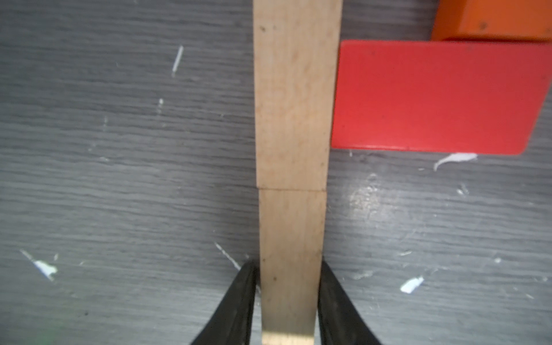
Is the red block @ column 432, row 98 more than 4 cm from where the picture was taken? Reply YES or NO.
YES.
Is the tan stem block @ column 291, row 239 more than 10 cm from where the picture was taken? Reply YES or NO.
NO.
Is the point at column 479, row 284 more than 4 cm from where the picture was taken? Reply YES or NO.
YES.
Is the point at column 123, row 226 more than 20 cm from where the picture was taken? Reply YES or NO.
NO.
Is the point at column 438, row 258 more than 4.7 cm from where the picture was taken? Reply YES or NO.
YES.
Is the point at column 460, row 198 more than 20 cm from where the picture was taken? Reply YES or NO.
NO.
